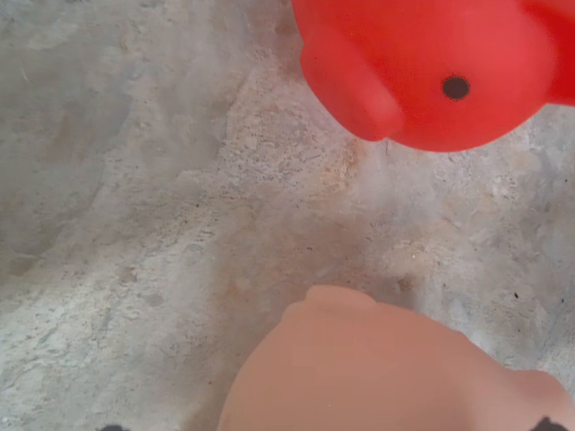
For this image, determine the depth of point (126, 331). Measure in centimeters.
16.8 cm.

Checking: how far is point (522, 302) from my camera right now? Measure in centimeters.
21.1 cm.

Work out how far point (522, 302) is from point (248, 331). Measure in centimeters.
14.2 cm.

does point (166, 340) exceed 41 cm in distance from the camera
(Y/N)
N.

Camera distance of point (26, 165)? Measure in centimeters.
15.8 cm.

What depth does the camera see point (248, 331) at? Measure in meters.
0.179 m.

